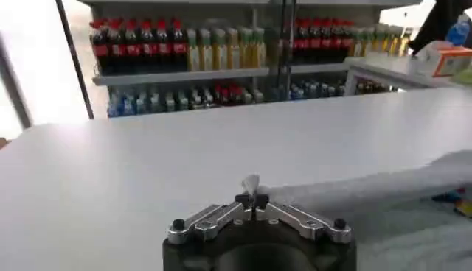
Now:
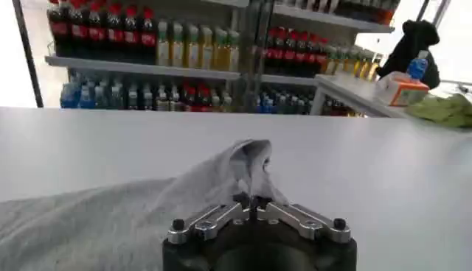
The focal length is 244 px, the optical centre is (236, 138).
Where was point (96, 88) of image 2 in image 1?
[137, 101]
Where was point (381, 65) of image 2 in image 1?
[412, 38]
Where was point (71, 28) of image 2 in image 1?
[112, 48]
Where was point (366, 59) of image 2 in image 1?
[395, 35]
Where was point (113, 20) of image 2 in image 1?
[147, 35]
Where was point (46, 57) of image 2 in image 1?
[93, 79]
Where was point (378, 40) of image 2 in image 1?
[406, 14]
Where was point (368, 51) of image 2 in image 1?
[395, 27]
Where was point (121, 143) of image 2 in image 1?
[197, 138]
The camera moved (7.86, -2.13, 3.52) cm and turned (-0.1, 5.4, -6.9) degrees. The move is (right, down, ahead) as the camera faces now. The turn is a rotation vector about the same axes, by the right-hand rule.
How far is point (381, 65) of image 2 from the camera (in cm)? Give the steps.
Match in image 1: (412, 38)
Lens distortion: small
Corrected for the turn = (412, 38) rotated by (0.1, -5.4, 6.9) degrees = (389, 63)
Parallax in x = 389 - 381 = 8 px, too small to triangulate
Depth ≈ 159.8 cm
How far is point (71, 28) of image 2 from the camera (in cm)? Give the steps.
Match in image 1: (112, 48)
Lens distortion: small
Corrected for the turn = (112, 48) rotated by (0.1, -5.4, 6.9) degrees = (94, 26)
Parallax in x = 94 - 71 = 23 px
Pixels from centre = 94 - 236 = -142 px
Depth = (focal length · move right - pixels from centre · move ahead) / parallax = (244 · 7.86 - (-142) · 3.52) / 23 = (1917.84 - (-499.84)) / 23 = 2417.68 / 23 = 105.1 cm
